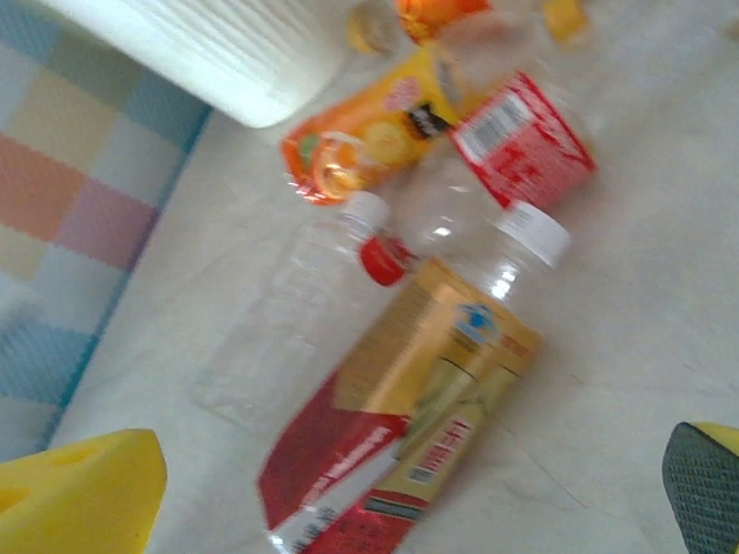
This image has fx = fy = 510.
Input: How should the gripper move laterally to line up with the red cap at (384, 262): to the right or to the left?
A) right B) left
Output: B)
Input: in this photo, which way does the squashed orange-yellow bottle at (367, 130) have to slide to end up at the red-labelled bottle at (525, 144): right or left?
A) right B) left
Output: A)
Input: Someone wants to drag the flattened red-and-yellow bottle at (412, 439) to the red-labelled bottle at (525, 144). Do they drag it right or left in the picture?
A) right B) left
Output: A)
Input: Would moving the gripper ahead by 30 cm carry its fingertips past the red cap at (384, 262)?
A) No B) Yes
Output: B)
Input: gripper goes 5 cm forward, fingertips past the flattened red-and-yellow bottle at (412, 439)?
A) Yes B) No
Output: B)
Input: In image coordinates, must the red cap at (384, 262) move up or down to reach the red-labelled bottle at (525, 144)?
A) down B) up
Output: B)
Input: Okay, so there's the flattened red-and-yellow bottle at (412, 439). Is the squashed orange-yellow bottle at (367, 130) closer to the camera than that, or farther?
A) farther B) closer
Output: A)
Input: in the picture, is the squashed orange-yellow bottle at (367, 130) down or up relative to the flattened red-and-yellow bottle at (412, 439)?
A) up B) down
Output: A)
